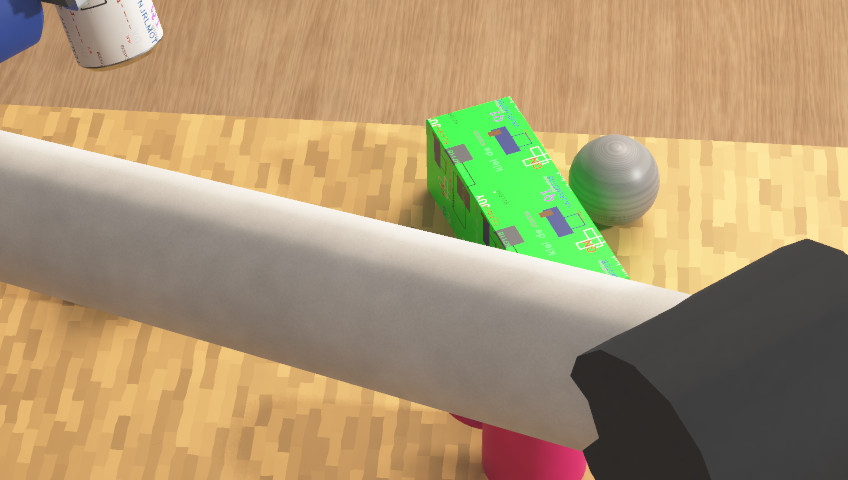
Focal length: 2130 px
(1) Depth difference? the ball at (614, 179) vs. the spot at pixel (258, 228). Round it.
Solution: 0.6m
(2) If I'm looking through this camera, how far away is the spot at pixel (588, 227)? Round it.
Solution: 1.5m
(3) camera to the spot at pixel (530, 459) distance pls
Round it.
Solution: 1.4m
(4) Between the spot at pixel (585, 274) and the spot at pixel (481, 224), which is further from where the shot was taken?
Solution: the spot at pixel (481, 224)
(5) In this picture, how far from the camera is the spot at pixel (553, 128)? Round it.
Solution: 2.7m
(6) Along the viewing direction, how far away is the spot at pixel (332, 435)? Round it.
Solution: 1.4m
